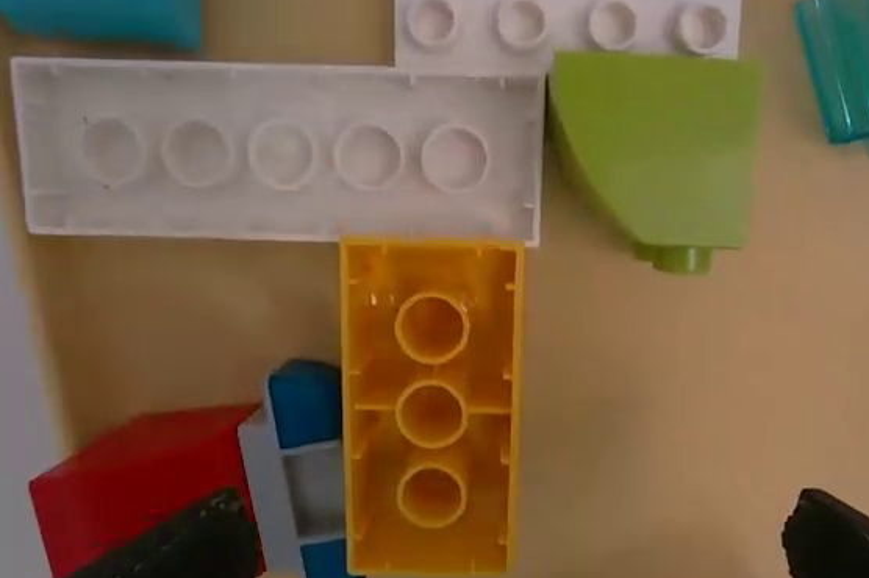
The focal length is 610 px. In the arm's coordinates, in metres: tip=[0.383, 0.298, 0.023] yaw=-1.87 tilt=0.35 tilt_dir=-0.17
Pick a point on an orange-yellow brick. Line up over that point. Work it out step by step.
Orange-yellow brick: pixel (433, 411)
Going straight down, the gripper lands at: (521, 473)
Offset right in the image ≈ -0.017 m
Offset up in the image ≈ 0.011 m
Image right, in the arm's axes = (cos(yaw), sin(yaw)) = (cos(-1.87), sin(-1.87)) = (-0.295, -0.956)
Image up, in the arm's axes = (-sin(yaw), cos(yaw)) = (0.956, -0.295)
Move = offset right × image right + offset up × image up = -0.017 × (-0.295, -0.956) + 0.011 × (0.956, -0.295) = (0.016, 0.013) m
Goal = tip + move = (0.383, 0.298) + (0.016, 0.013) = (0.399, 0.311) m
Length of the move = √(0.016² + 0.013²) = 0.021 m
Lined up to begin with (within 0.02 m)? 0.021 ≥ 0.02, so no
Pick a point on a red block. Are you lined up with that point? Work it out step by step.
Red block: pixel (149, 489)
Going straight down, the gripper lands at: (521, 473)
Offset right in the image ≈ -0.069 m
Offset up in the image ≈ -0.001 m
Image right, in the arm's axes = (cos(yaw), sin(yaw)) = (cos(-1.87), sin(-1.87)) = (-0.295, -0.956)
Image up, in the arm's axes = (-sin(yaw), cos(yaw)) = (0.956, -0.295)
Move = offset right × image right + offset up × image up = -0.069 × (-0.295, -0.956) + (-0.001) × (0.956, -0.295) = (0.019, 0.066) m
Goal = tip + move = (0.383, 0.298) + (0.019, 0.066) = (0.402, 0.364) m
Length of the move = √(0.019² + 0.066²) = 0.069 m
Lined up (within 0.02 m)? 0.069 ≥ 0.02, so no
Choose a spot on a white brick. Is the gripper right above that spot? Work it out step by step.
White brick: pixel (283, 152)
Going straight down, the gripper lands at: (521, 473)
Offset right in the image ≈ -0.045 m
Offset up in the image ≈ 0.060 m
Image right, in the arm's axes = (cos(yaw), sin(yaw)) = (cos(-1.87), sin(-1.87)) = (-0.295, -0.956)
Image up, in the arm's axes = (-sin(yaw), cos(yaw)) = (0.956, -0.295)
Move = offset right × image right + offset up × image up = -0.045 × (-0.295, -0.956) + 0.060 × (0.956, -0.295) = (0.071, 0.025) m
Goal = tip + move = (0.383, 0.298) + (0.071, 0.025) = (0.454, 0.323) m
Length of the move = √(0.071² + 0.025²) = 0.075 m
Lined up (within 0.02 m)? 0.075 ≥ 0.02, so no
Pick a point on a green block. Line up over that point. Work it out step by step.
Green block: pixel (671, 149)
Going straight down, the gripper lands at: (521, 473)
Offset right in the image ≈ 0.024 m
Offset up in the image ≈ 0.058 m
Image right, in the arm's axes = (cos(yaw), sin(yaw)) = (cos(-1.87), sin(-1.87)) = (-0.295, -0.956)
Image up, in the arm's axes = (-sin(yaw), cos(yaw)) = (0.956, -0.295)
Move = offset right × image right + offset up × image up = 0.024 × (-0.295, -0.956) + 0.058 × (0.956, -0.295) = (0.048, -0.040) m
Goal = tip + move = (0.383, 0.298) + (0.048, -0.040) = (0.431, 0.258) m
Length of the move = √(0.048² + (-0.040)²) = 0.062 m
Lined up to begin with (within 0.02 m)? 0.062 ≥ 0.02, so no
